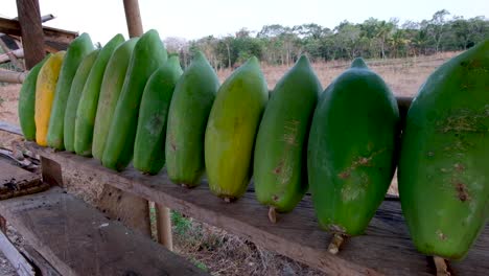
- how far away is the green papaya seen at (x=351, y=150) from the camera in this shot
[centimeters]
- The depth is 100.6cm.
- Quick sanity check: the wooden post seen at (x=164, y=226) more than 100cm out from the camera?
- yes
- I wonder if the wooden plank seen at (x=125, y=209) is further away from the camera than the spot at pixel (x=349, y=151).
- yes
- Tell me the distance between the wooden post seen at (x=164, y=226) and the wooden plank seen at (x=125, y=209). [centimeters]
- roughly 21.1cm
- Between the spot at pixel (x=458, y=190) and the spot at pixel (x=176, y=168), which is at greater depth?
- That would be the spot at pixel (x=176, y=168).
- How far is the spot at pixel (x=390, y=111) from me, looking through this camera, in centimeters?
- Maybe 103.7cm.
